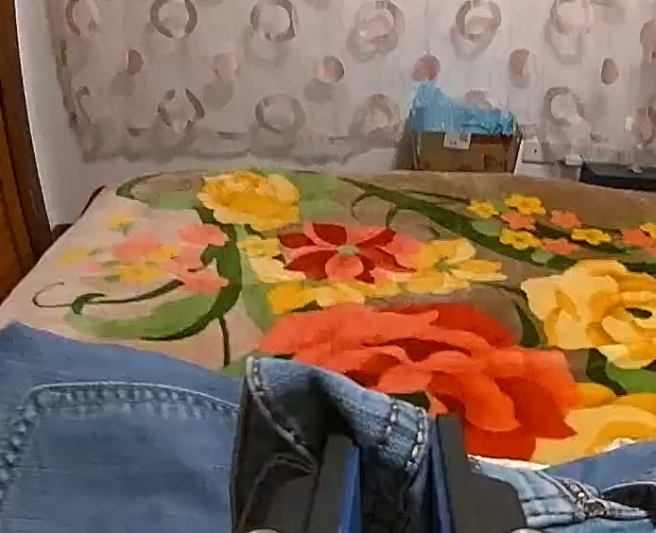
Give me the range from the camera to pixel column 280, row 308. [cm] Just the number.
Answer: 85.8
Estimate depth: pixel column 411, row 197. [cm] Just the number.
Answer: 116.4
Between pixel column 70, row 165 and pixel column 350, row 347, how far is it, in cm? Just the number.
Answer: 160.1
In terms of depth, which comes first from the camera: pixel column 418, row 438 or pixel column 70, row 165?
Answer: pixel column 418, row 438
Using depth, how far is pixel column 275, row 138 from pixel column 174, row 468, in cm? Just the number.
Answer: 177.7
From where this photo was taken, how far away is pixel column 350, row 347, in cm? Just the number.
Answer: 77.8
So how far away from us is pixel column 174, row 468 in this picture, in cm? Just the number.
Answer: 20.3
